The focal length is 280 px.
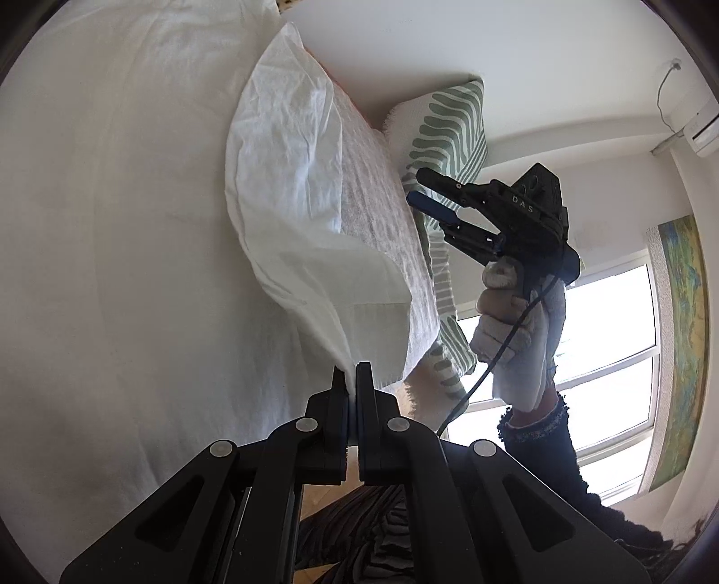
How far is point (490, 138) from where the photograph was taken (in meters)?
1.005

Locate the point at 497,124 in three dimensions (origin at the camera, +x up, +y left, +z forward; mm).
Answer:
(743, -611, 890)

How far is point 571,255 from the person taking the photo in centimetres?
18.5

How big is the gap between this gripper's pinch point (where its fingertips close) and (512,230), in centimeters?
17.3

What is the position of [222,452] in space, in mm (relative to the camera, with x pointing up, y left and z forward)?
(-43, 37, 61)

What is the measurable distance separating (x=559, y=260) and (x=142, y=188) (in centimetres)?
28.0

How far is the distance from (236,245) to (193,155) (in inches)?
1.98

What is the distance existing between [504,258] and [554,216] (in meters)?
0.062

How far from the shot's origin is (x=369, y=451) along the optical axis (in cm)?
6.9

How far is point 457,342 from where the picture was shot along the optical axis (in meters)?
1.070

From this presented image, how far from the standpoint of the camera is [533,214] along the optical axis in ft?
0.577

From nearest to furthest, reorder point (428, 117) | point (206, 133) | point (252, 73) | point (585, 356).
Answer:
point (206, 133) → point (252, 73) → point (428, 117) → point (585, 356)

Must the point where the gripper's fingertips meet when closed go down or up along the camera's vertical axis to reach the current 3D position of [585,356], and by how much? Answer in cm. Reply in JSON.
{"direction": "down", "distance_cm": 39.4}

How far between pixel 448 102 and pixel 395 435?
864 mm

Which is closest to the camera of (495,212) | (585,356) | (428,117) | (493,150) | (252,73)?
(252,73)

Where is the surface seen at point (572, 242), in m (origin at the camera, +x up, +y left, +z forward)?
(0.334, -1.303, 1.246)

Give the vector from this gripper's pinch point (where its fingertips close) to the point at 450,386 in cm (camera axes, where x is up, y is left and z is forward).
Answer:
(-19.9, -25.5, 54.9)

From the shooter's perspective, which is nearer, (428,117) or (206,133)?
(206,133)

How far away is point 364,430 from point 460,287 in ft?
5.213

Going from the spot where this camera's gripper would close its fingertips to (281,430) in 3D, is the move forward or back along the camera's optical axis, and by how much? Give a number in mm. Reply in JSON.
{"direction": "back", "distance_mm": 58}

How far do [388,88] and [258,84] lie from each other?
669 millimetres

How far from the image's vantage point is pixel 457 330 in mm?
1112

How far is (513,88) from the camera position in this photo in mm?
656

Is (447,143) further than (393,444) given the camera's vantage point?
Yes

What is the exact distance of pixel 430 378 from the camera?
68.6 cm

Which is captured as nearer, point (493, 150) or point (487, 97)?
point (487, 97)

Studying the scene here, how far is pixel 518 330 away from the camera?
205 mm
